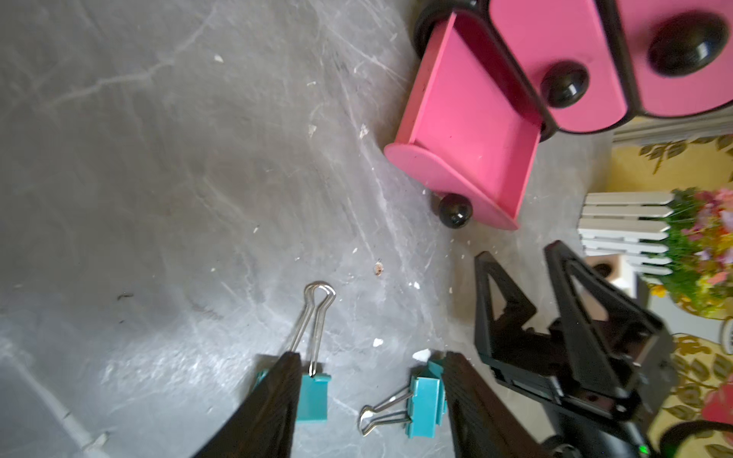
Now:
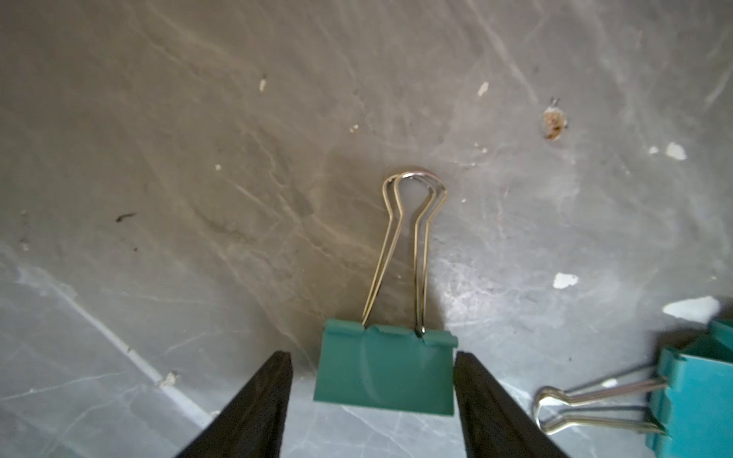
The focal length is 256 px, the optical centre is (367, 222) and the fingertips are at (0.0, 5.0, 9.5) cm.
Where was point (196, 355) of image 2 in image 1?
[139, 412]
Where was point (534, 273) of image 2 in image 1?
[366, 339]
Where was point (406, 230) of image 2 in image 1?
[313, 314]
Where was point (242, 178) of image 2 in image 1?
[226, 278]
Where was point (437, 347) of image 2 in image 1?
[320, 382]
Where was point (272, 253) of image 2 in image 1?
[230, 326]
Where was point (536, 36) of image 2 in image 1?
[375, 233]
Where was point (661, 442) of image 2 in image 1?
[410, 427]
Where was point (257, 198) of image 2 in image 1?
[232, 290]
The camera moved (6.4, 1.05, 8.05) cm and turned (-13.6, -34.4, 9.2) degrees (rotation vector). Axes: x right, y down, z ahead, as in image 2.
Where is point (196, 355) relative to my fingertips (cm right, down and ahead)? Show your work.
In image 1: (139, 412)
Lens distortion: small
Without the rotation = (139, 412) rotated by (13.6, 34.4, -9.2) degrees = (363, 314)
Disparity in x = 363 - 196 = 167 px
Pixels from centre = 363 - 367 = -4 px
Depth = (focal length * move right - pixels from centre * move ahead) / disparity = (256 * 6.4 - (-4) * 8.05) / 167 = (1638.4 - (-32.2)) / 167 = 1670.6 / 167 = 10.0 cm
Right of the camera ≈ -6.7 cm
Down from the camera ≈ 4.9 cm
Offset = (right, down, depth) - fingertips = (-6.7, 4.9, 10.0) - (0.0, 5.0, 9.5) = (-6.7, -0.1, 0.5) cm
Would closing now pinch that exact spot? no
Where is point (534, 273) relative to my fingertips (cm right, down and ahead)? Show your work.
In image 1: (366, 339)
Lens distortion: small, but non-square pixels can throw off triangulation
Estimated depth ≈ 10.4 cm
Right of the camera = (x - centre x) * depth / focal length = (534 - 367) * 10.4 / 256 = 6.8 cm
Down from the camera = (y - centre y) * depth / focal length = (273 - 222) * 10.4 / 256 = 2.1 cm
Offset = (right, down, depth) - fingertips = (6.8, 2.1, 10.4) - (0.0, 5.0, 9.5) = (6.8, -2.9, 0.9) cm
Would closing now pinch that exact spot? no
